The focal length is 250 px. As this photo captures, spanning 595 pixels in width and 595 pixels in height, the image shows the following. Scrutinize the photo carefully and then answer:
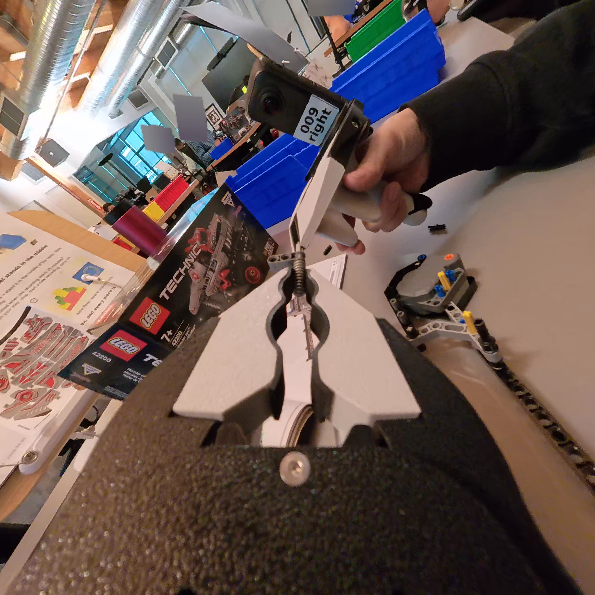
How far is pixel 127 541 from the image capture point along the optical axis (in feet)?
0.135

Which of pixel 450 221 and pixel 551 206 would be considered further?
pixel 450 221

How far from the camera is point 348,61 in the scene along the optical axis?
2.450 m

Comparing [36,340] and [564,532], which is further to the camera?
[36,340]

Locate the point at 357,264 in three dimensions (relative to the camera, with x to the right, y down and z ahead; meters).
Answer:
(0.073, -0.040, 0.306)

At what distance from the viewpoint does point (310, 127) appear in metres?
0.244

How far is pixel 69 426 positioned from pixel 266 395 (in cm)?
33.7

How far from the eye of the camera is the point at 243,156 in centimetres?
328.3

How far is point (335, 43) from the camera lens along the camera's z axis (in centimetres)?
198.8

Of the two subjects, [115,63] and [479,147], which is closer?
[479,147]

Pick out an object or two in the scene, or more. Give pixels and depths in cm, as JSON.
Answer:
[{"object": "small spring shock absorber", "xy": [299, 278], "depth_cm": 13.7}, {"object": "short grey beam", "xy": [282, 258], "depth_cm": 15.7}, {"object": "Lego box", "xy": [193, 289], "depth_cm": 30.9}, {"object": "loose black pin", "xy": [436, 227], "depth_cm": 26.2}, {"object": "long black beam", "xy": [545, 423], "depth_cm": 12.2}]

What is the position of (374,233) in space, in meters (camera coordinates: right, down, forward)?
(0.100, -0.083, 0.324)

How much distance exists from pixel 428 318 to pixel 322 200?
132mm

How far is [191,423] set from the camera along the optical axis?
6.2cm

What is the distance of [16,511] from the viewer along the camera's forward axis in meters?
1.289

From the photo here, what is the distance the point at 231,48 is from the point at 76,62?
2.643m

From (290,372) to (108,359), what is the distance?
0.187m

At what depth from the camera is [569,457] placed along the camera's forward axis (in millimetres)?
106
